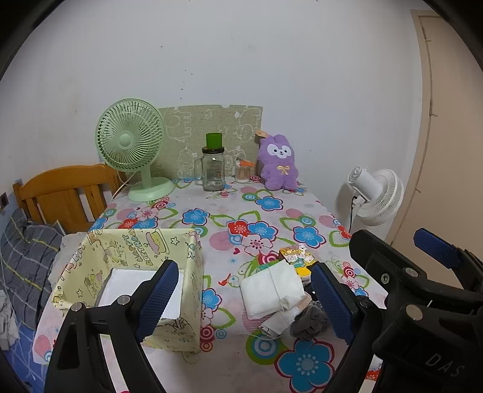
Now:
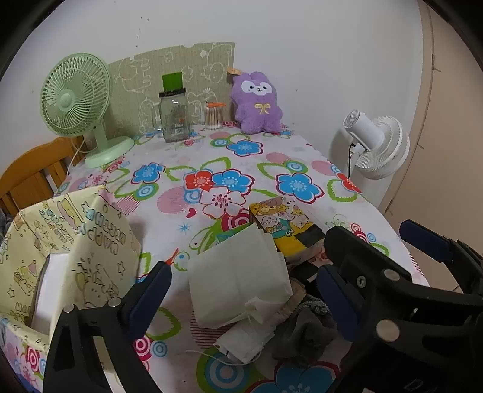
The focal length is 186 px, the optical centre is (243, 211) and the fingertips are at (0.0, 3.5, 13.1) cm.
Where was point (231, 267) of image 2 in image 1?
[272, 282]
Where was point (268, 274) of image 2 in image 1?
[293, 285]
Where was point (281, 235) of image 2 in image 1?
[298, 266]
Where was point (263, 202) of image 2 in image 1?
[287, 247]
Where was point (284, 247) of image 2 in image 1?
[300, 273]
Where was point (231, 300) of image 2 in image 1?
[272, 299]
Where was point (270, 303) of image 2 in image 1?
[294, 301]
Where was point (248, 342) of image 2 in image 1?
[281, 322]
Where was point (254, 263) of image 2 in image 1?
[285, 280]
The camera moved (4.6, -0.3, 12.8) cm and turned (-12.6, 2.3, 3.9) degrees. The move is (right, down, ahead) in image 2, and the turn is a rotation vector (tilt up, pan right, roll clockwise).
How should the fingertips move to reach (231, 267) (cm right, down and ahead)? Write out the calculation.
In image 1: (272, 282)
Lens distortion: too large to triangulate
Estimated depth ≈ 14.6 cm
Right of the camera = (x − centre x) × depth ÷ focal length = (231 − 243) × 14.6 ÷ 186 = -0.9 cm
Down from the camera = (y − centre y) × depth ÷ focal length = (267 − 211) × 14.6 ÷ 186 = 4.4 cm
From the fingertips = (right, down, depth) − fingertips = (-0.9, 4.4, 14.6) − (0.0, 3.5, 13.1) = (-0.9, 0.9, 1.5) cm
Between the fingers? maybe
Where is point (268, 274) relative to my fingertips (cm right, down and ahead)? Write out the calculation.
In image 1: (293, 285)
Lens distortion: too large to triangulate
Estimated depth ≈ 12.8 cm
Right of the camera ≈ 1.8 cm
Down from the camera ≈ 4.6 cm
From the fingertips = (right, down, depth) − fingertips = (1.8, 4.6, 12.8) − (0.0, 3.5, 13.1) = (1.8, 1.1, -0.3) cm
Between the fingers? yes
